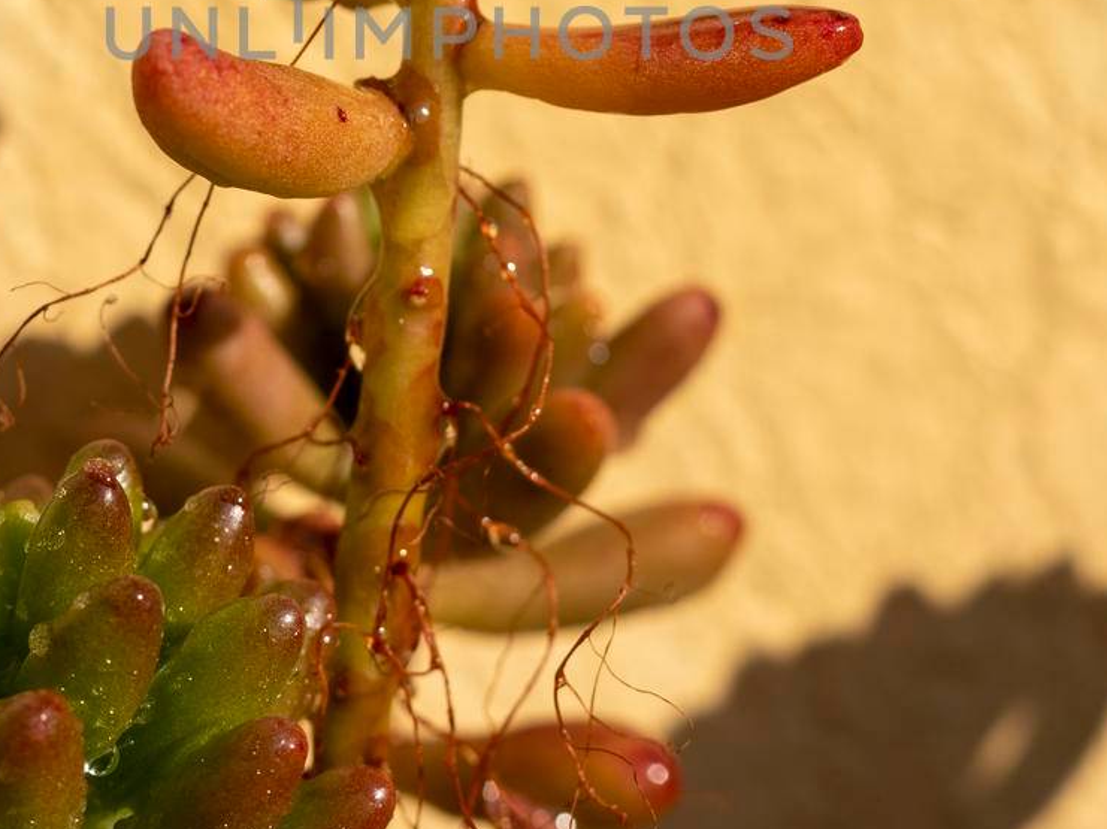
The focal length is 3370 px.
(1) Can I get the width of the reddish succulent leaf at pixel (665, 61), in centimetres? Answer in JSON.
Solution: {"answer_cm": 0.5}
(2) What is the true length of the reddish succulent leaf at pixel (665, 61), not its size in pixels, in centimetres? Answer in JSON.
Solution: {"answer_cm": 2.1}
